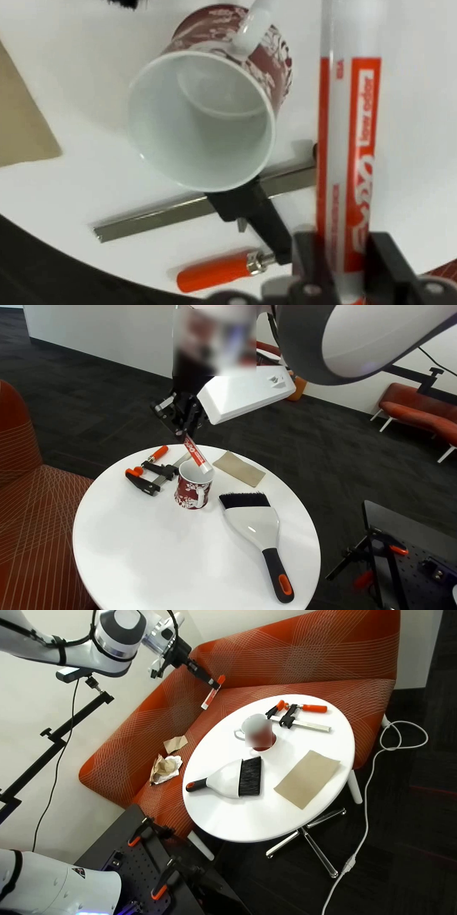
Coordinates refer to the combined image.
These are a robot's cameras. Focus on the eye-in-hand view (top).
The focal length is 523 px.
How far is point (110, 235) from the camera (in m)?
0.495
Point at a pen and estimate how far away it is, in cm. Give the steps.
Position in the image: (348, 128)
Edges: (317, 158), (373, 162)
Size in pixels = sqrt((373 - 317)^2 + (162 - 158)^2) = 56 px
Physical size: about 1.7 cm
Distance from the camera = focal length * physical size / size in pixels = 523 * 1.7 / 56 = 15.9 cm
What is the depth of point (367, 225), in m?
0.162
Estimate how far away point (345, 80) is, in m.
0.148
